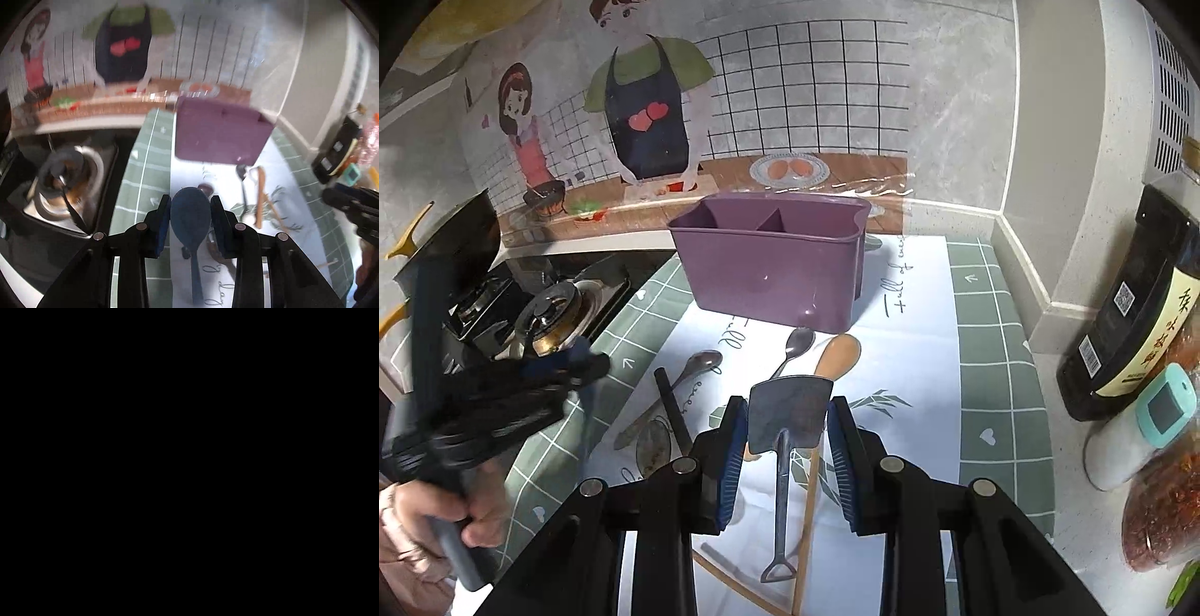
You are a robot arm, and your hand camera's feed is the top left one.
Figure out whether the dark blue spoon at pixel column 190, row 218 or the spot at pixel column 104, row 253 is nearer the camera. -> The spot at pixel column 104, row 253 is the nearer one.
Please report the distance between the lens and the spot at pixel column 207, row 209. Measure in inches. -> Somewhere near 4.1 in.
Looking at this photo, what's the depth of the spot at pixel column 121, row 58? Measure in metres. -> I'd estimate 0.291 m.
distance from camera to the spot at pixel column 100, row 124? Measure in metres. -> Close to 0.355 m.
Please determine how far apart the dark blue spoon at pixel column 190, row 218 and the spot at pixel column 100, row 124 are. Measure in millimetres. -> Roughly 392 mm.
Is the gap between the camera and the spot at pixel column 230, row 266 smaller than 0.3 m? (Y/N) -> Y
